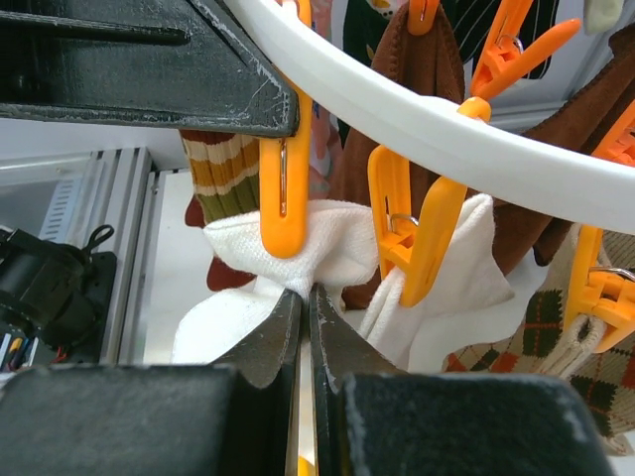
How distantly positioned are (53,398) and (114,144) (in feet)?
2.246

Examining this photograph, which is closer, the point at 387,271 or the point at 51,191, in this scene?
the point at 387,271

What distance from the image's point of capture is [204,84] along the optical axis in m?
0.102

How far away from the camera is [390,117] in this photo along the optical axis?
0.087 meters

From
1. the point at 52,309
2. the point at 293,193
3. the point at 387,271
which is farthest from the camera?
the point at 52,309

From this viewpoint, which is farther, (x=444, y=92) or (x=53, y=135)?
(x=53, y=135)

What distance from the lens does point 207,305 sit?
0.507ft

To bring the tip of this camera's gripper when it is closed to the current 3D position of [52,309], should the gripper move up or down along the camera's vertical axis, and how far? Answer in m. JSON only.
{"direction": "down", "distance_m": 0.044}

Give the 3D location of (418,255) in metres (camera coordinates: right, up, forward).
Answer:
(0.030, -0.004, 0.116)

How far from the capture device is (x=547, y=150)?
0.251 ft

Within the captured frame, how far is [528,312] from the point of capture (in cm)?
19.3

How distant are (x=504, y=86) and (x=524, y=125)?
526mm

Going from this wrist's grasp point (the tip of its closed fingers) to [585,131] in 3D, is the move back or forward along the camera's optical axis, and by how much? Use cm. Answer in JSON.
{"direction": "forward", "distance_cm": 12.8}

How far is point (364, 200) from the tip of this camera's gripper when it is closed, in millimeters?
172

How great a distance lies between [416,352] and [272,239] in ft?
1.157

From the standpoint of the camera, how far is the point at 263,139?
112 millimetres

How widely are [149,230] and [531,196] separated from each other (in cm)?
54.3

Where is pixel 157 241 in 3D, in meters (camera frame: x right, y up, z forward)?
(-0.219, 0.000, 0.530)

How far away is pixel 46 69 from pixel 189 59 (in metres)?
0.037

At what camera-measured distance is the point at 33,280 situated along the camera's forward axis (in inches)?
13.42

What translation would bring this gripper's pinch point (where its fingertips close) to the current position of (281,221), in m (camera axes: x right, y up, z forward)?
(-0.007, 0.026, -0.031)

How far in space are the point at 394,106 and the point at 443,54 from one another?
0.572 feet

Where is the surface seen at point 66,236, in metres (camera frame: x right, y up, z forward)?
(-0.346, 0.007, 0.532)

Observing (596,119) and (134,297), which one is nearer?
(596,119)

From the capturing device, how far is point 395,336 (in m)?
0.146

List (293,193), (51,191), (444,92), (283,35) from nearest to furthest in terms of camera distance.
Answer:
(283,35), (293,193), (444,92), (51,191)

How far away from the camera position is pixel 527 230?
0.373 m
